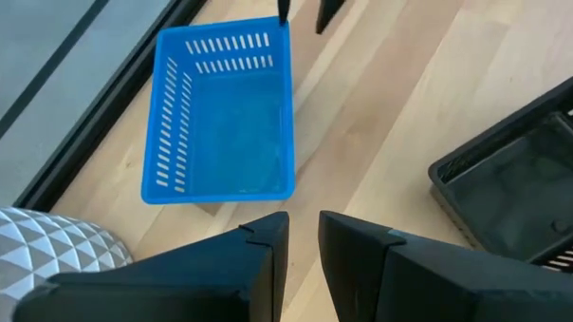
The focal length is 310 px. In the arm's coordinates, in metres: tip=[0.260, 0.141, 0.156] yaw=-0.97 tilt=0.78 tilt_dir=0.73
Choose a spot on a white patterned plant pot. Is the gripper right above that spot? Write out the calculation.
White patterned plant pot: pixel (35, 249)
Going straight down, the gripper lands at: (312, 273)
Error right in the image ≈ -0.153 m
Error up in the image ≈ 0.004 m
Image right, in the arm's axes = (cos(yaw), sin(yaw)) = (cos(-0.97), sin(-0.97)) = (0.565, -0.825)
Image up, in the arm's axes = (-sin(yaw), cos(yaw)) = (0.825, 0.565)
Move = error right * image right + error up * image up = -0.153 * (0.565, -0.825) + 0.004 * (0.825, 0.565) = (-0.083, 0.128) m
Target = tip + move = (0.260, 0.141) + (-0.083, 0.128) = (0.177, 0.269) m
Distance to move = sqrt((-0.083)^2 + 0.128^2) = 0.153 m
Lined up (within 0.02 m)? 0.153 >= 0.02, so no
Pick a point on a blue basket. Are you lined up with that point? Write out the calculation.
Blue basket: pixel (222, 113)
Going straight down, the gripper lands at: (312, 273)
Error right in the image ≈ -0.079 m
Error up in the image ≈ 0.147 m
Image right, in the arm's axes = (cos(yaw), sin(yaw)) = (cos(-0.97), sin(-0.97)) = (0.565, -0.825)
Image up, in the arm's axes = (-sin(yaw), cos(yaw)) = (0.825, 0.565)
Move = error right * image right + error up * image up = -0.079 * (0.565, -0.825) + 0.147 * (0.825, 0.565) = (0.077, 0.148) m
Target = tip + move = (0.260, 0.141) + (0.077, 0.148) = (0.337, 0.289) m
Distance to move = sqrt(0.077^2 + 0.148^2) = 0.167 m
Lined up (within 0.02 m)? 0.167 >= 0.02, so no
